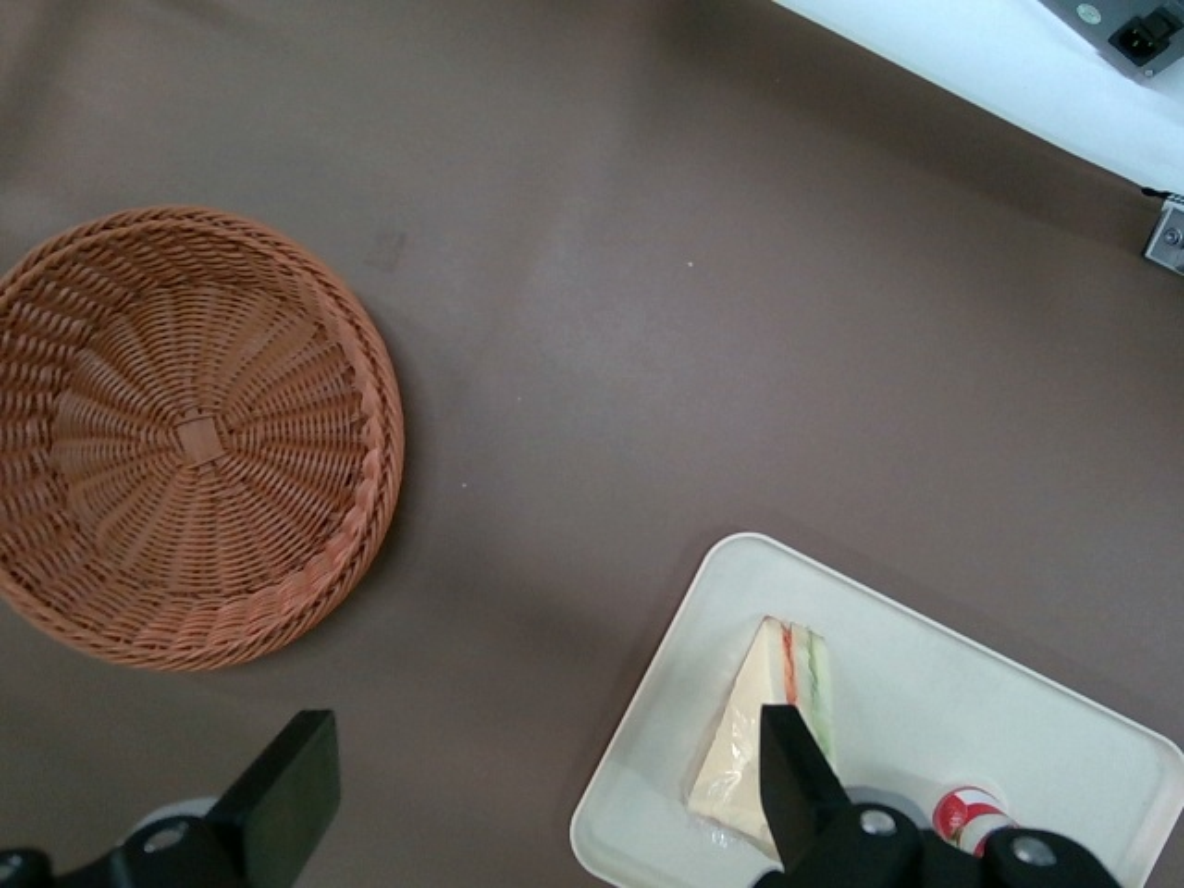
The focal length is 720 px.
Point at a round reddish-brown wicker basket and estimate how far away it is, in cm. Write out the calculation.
Position in the image: (204, 415)
Edge pixels: (201, 209), (201, 668)
Size in pixels = 668 - 209 = 459 px
True size ~ 29.0 cm
Depth = focal length * true size / size in pixels = 720 * 29.0 / 459 = 45.5 cm
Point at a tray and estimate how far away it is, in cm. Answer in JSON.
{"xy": [938, 713], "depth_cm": 50.4}
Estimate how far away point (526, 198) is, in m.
0.507
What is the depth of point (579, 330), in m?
0.507
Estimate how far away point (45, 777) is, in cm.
50.6
